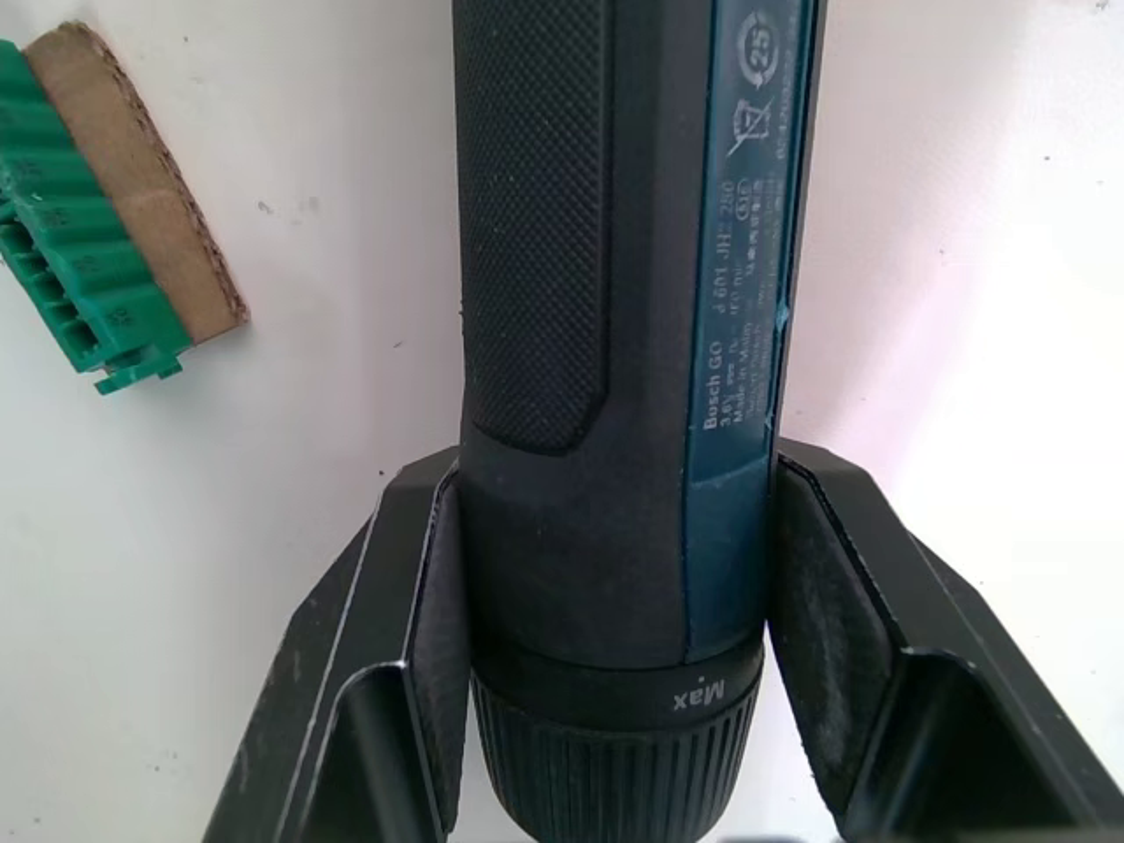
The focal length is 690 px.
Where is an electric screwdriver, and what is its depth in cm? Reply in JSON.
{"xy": [634, 144], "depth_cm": 6.1}
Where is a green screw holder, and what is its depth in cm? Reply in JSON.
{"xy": [67, 250], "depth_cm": 10.0}
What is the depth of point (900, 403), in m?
0.113
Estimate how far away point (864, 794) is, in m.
0.065
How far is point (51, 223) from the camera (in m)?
0.099
